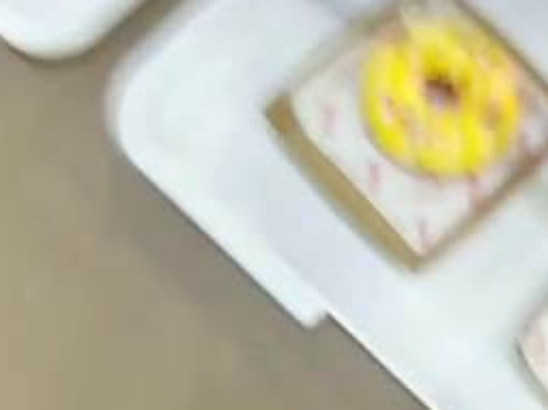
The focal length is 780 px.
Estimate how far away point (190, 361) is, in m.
0.450
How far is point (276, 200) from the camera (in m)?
0.458
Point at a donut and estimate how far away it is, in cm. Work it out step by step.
Pixel: (441, 84)
Endpoints: (364, 98), (516, 98)
Size in the image = 516 − 364 = 152 px
Actual size ≈ 9.1 cm
Distance from the camera = focal length × actual size ÷ size in the image = 780 × 9.1 ÷ 152 = 46.7 cm
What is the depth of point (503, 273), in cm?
44.9
